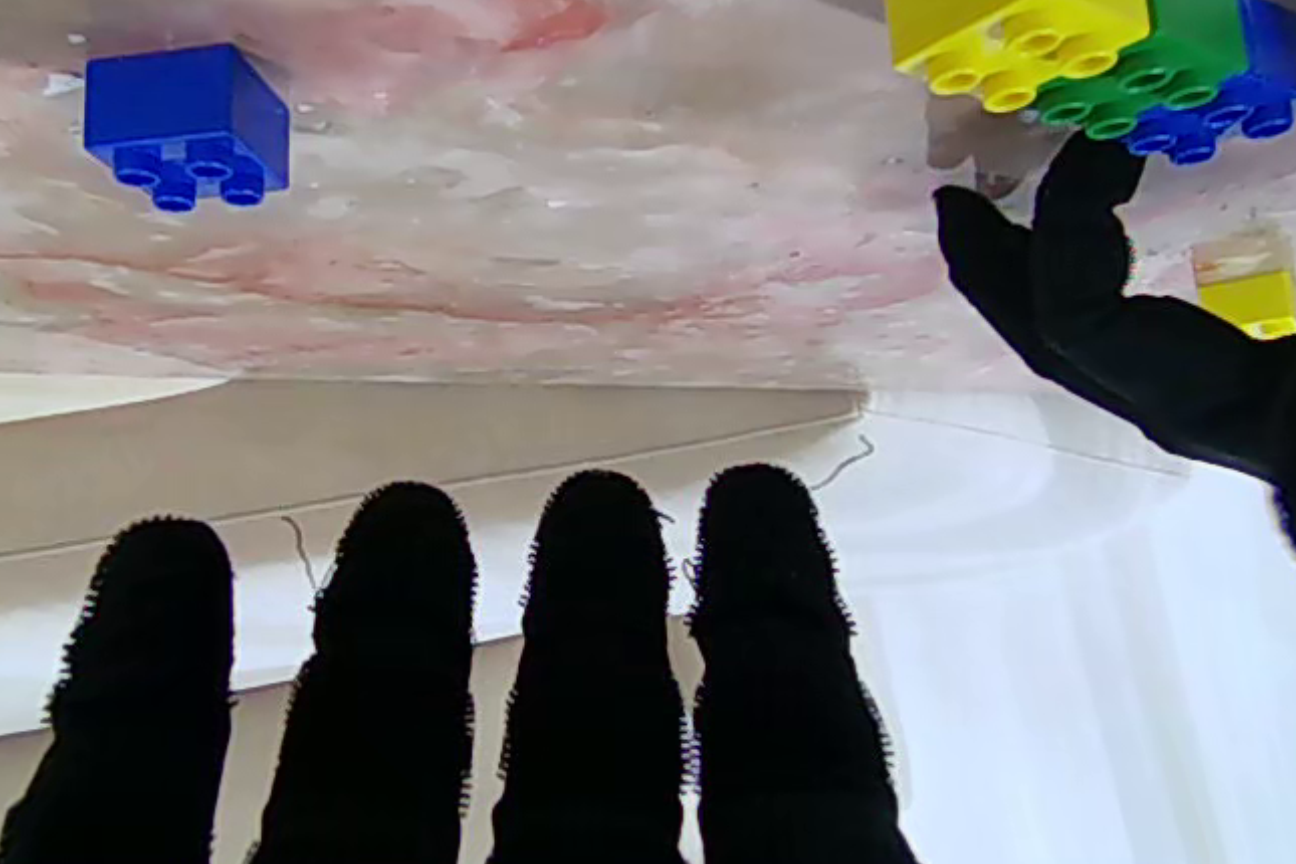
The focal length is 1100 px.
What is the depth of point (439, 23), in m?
0.216
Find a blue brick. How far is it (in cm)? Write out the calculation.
Pixel: (189, 125)
Opposite edges: (179, 52), (192, 208)
Size in the image = √((192 - 179)² + (208 - 52)²) = 157 px
Physical size ≈ 3.4 cm
Depth = focal length × physical size / size in the image = 1100 × 3.4 / 157 = 23.8 cm
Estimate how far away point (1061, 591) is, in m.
0.712
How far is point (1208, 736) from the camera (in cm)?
71.5
